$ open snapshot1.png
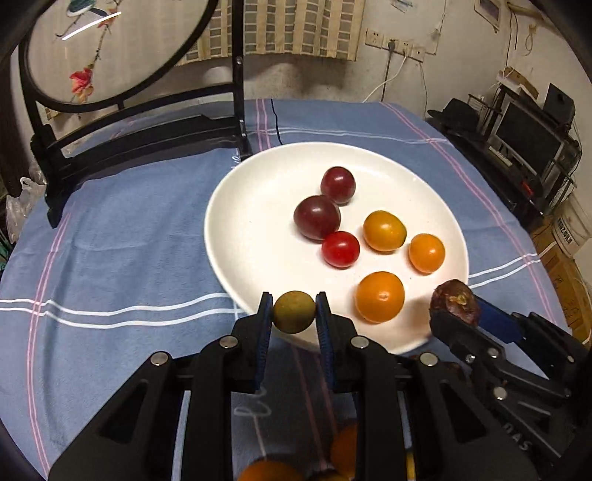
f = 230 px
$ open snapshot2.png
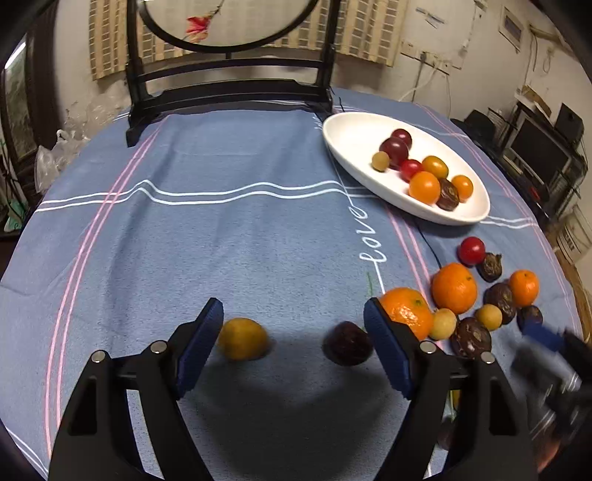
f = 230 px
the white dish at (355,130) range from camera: 12.3 inches
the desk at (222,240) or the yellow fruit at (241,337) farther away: the desk
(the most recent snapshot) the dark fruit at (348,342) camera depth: 4.7 inches
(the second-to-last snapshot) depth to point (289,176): 10.2 inches
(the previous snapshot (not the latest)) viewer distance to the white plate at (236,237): 7.7 inches
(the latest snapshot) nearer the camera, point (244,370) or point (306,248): point (244,370)
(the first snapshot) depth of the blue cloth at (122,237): 8.0 inches
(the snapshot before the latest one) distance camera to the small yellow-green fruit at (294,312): 4.3 inches
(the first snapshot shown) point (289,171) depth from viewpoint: 10.2 inches
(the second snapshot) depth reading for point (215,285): 6.0 inches
